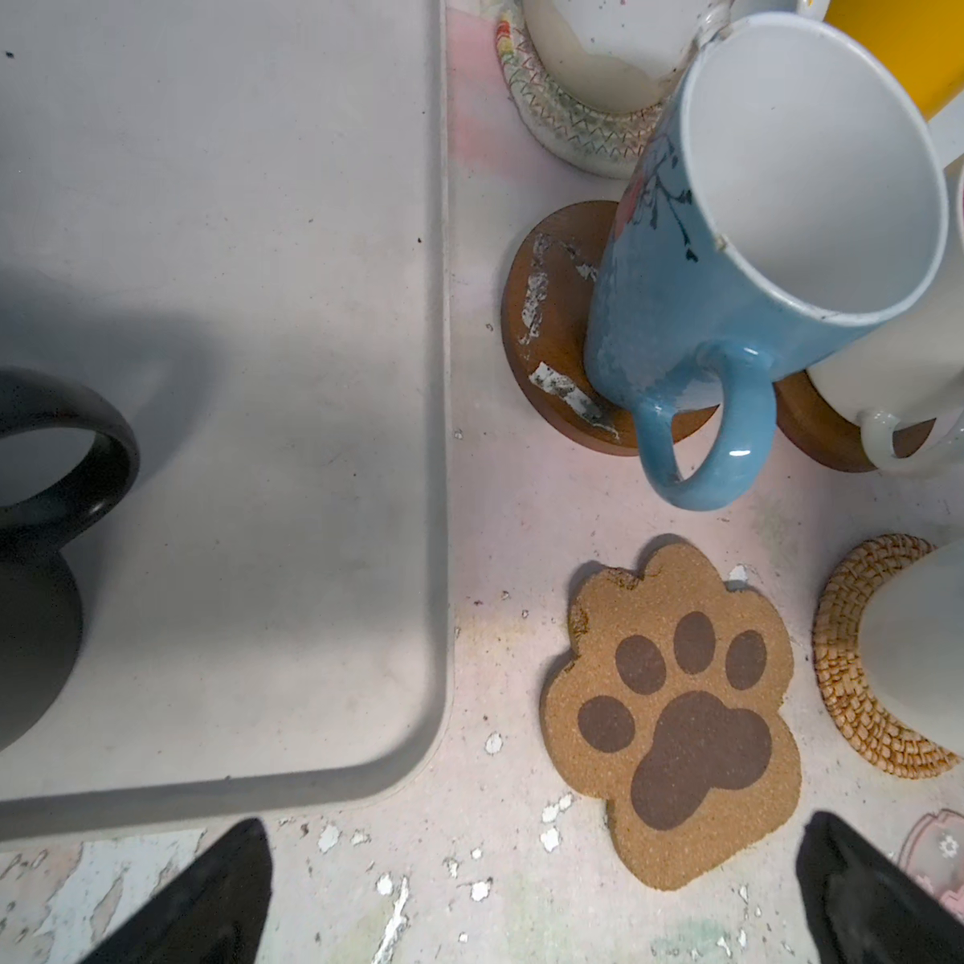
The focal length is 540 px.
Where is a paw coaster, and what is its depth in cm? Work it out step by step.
Position in the image: (667, 737)
Edges: (594, 576), (760, 838)
Apparent size = √((760 - 594)² + (838 - 576)²) = 310 px
Real size ≈ 12.5 cm
Depth = focal length · real size / apparent size = 540 · 12.5 / 310 = 21.8 cm
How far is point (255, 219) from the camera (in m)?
0.211
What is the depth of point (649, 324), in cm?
16.3
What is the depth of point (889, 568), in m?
0.269
